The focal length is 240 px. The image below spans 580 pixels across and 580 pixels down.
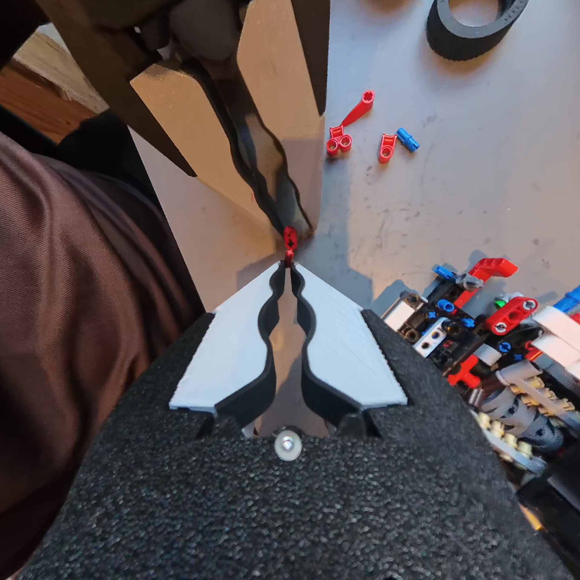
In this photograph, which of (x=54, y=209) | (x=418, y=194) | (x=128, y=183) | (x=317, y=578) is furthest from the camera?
(x=128, y=183)

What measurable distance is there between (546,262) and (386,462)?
0.163 meters

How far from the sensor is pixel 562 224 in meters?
0.135

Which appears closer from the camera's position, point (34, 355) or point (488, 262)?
point (488, 262)

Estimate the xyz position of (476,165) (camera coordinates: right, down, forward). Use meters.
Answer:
(0.108, -0.072, 0.141)

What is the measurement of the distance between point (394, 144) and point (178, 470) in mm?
181

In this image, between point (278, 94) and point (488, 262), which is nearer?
point (278, 94)

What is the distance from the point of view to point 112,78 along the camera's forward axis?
0.093 metres

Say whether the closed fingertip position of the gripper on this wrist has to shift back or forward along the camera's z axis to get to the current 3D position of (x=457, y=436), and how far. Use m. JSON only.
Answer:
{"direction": "back", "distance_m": 0.095}

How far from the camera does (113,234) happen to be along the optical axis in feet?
0.699

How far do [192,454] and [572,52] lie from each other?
24.1cm

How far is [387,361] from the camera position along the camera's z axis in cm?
7.6

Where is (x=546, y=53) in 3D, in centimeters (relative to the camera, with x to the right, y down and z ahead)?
(13.5, -12.5, 12.9)

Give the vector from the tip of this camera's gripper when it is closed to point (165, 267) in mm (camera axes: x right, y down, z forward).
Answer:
(-123, -8, 87)

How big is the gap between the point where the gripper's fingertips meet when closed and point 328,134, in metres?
0.089

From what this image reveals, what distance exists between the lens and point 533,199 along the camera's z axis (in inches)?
5.39

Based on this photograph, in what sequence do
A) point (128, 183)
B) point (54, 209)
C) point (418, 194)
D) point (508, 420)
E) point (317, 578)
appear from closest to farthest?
point (317, 578)
point (508, 420)
point (418, 194)
point (54, 209)
point (128, 183)

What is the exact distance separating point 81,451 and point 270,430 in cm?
14.5

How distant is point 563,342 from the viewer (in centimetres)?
10.1

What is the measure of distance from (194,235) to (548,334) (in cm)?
20.7

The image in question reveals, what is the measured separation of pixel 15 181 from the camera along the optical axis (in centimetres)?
17.6

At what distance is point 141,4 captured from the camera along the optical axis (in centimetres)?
7.7

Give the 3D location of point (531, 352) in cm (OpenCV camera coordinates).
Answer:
(10.7, 2.8, 10.8)

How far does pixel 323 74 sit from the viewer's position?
96 mm

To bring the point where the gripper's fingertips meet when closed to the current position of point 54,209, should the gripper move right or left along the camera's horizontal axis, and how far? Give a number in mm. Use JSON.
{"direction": "left", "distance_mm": 176}

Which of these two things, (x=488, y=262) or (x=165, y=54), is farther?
(x=488, y=262)

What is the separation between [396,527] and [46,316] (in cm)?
22.4
